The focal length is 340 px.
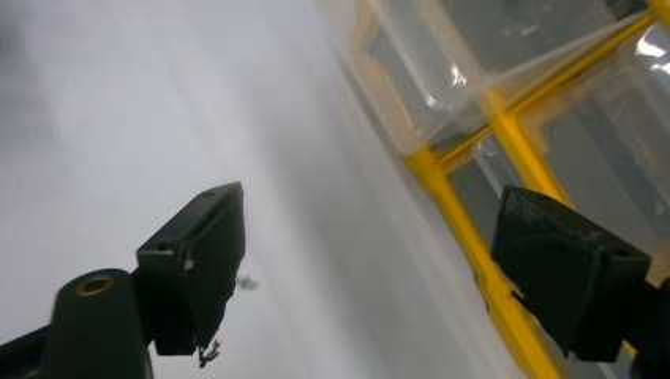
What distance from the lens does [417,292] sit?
0.966 ft

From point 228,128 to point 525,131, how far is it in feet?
0.748

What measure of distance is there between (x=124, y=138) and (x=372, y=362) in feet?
0.895

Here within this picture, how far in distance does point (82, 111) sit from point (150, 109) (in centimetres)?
5.2

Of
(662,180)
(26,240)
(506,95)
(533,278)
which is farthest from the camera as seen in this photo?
(26,240)

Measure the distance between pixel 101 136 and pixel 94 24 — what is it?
0.108 metres

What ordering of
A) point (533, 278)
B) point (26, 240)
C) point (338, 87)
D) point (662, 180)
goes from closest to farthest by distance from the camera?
point (533, 278), point (662, 180), point (26, 240), point (338, 87)

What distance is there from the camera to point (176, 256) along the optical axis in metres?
0.063

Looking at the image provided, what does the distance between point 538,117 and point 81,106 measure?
1.103ft

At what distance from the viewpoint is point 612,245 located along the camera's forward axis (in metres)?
0.065

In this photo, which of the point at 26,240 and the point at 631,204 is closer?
the point at 631,204

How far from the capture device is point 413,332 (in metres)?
0.286

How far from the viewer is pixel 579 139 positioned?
0.175 meters

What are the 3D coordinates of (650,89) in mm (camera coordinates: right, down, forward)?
(120, -38, 129)

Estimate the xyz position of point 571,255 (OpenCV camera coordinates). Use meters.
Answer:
(0.048, 0.013, 0.069)

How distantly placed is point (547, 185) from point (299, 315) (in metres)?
0.198

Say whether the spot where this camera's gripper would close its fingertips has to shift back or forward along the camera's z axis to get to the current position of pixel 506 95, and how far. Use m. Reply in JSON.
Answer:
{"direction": "forward", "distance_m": 0.075}

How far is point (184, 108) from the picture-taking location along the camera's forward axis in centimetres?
29.7

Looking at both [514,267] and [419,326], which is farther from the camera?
[419,326]

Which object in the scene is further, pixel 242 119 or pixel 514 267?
pixel 242 119

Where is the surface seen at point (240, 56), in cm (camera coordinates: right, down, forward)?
(-8.7, -12.4, 31.9)

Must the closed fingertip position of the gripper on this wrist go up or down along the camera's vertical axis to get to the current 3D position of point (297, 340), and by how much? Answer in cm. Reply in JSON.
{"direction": "down", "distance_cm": 11.2}

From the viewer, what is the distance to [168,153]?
0.285 metres

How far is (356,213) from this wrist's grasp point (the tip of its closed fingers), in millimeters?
190

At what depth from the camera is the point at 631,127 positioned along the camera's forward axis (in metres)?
0.153

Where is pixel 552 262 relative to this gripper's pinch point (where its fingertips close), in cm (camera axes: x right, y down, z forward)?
(3.9, 1.0, -3.8)

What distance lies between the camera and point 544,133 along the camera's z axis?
0.625ft
